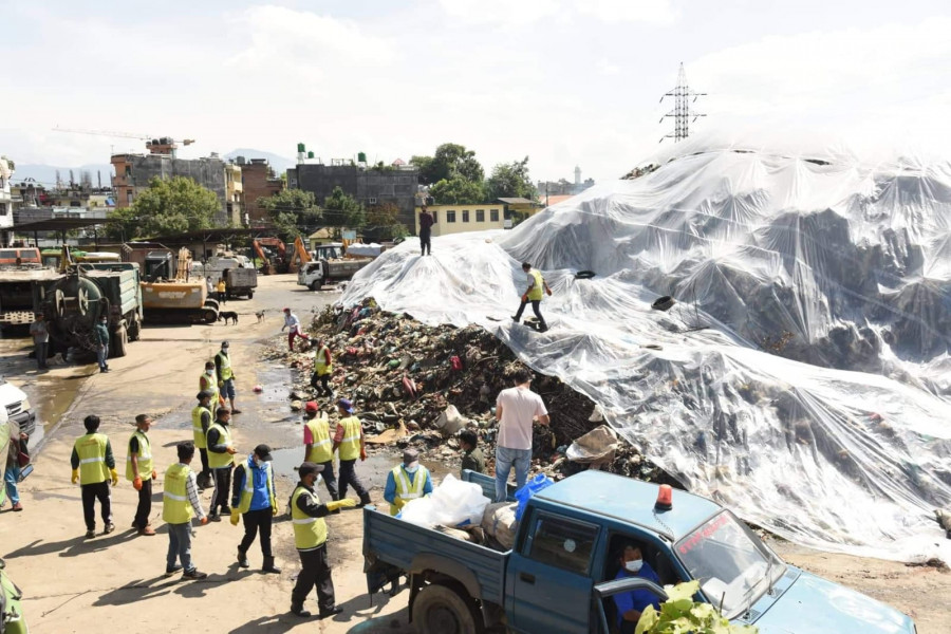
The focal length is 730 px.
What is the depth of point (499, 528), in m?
5.578
